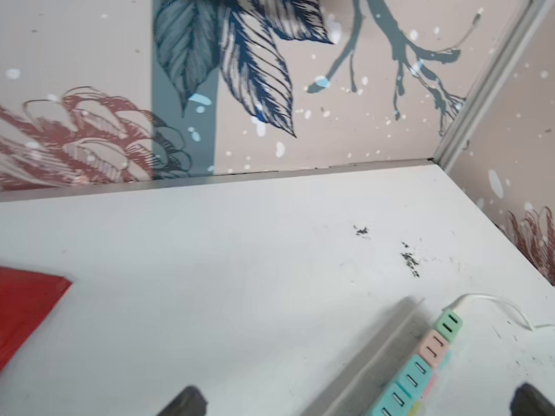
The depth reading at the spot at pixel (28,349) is 36.7 cm.
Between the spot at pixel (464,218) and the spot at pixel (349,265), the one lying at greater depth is the spot at pixel (464,218).
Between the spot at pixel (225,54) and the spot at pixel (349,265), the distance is 32.7 cm.
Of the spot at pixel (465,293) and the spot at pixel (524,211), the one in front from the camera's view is the spot at pixel (465,293).
